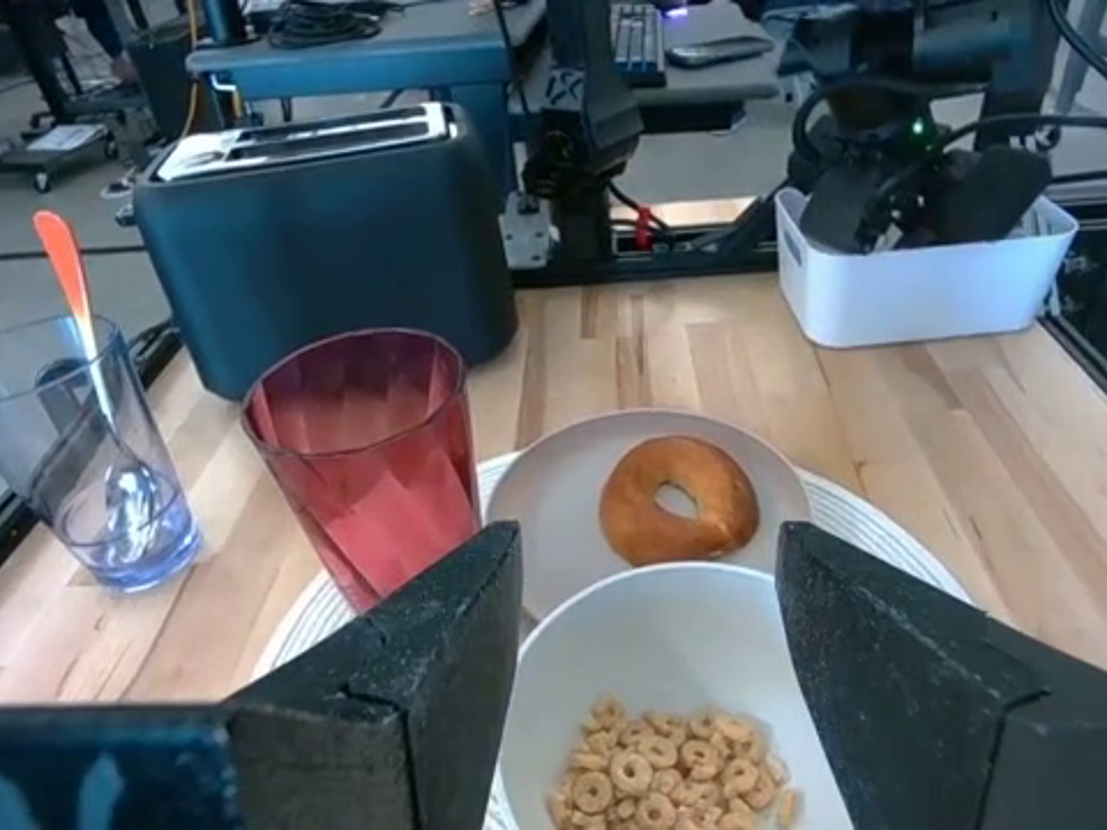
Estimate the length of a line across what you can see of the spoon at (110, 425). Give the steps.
Physical size ≈ 18.6 cm
Edges: (67, 223), (139, 557)
Size in pixels = sqrt((139 - 67)^2 + (557 - 223)^2) = 342 px
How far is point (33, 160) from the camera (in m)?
3.72
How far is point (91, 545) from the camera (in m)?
0.41
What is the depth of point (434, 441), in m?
0.29
